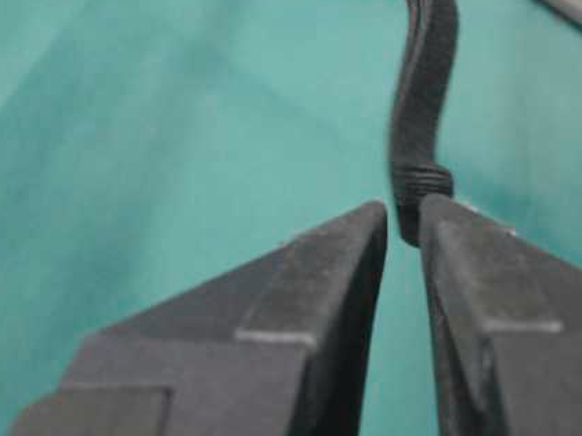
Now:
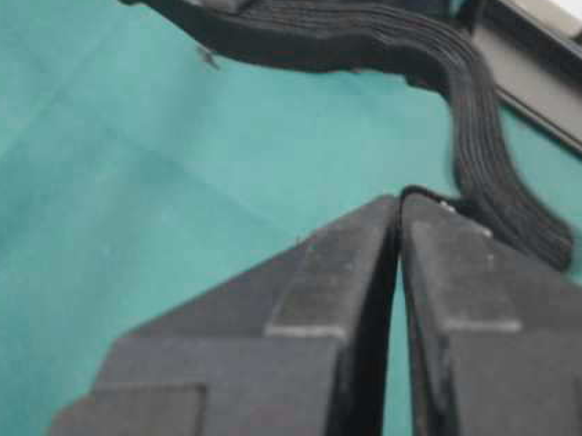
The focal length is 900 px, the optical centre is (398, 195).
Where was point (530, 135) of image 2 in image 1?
[567, 32]
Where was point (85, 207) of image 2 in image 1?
[132, 91]
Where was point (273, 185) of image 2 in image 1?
[312, 75]
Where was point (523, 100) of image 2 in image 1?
out of view
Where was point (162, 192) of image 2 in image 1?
[205, 79]
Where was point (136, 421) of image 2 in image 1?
on the gripper
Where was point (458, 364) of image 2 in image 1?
on the gripper
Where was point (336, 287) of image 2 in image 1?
on the gripper
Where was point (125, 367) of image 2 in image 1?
on the gripper
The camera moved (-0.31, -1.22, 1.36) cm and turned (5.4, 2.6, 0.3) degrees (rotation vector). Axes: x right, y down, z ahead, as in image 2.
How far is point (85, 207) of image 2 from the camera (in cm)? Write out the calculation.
In image 1: (132, 91)
Lens distortion: small
With the camera's turn undone = (132, 91) rotated by (-5.4, -2.6, -0.3) degrees = (88, 177)
Parallax in y = 177 - 207 = -30 px
Pixels from centre = 177 - 195 = -18 px
Depth = (focal length · move down - pixels from centre · move ahead) / parallax = (900 · (-1.22) - (-18) · 1.36) / (-30) = (-1098 - (-24.48)) / (-30) = -1073.52 / (-30) = 35.8 cm
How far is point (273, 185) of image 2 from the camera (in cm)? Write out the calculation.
In image 1: (312, 75)
Lens distortion: small
With the camera's turn undone = (312, 75) rotated by (-5.4, -2.6, -0.3) degrees = (271, 161)
Parallax in y = 161 - 185 = -24 px
Pixels from centre = 161 - 195 = -34 px
Depth = (focal length · move down - pixels from centre · move ahead) / parallax = (900 · (-1.22) - (-34) · 1.36) / (-24) = (-1098 - (-46.24)) / (-24) = -1051.76 / (-24) = 43.8 cm
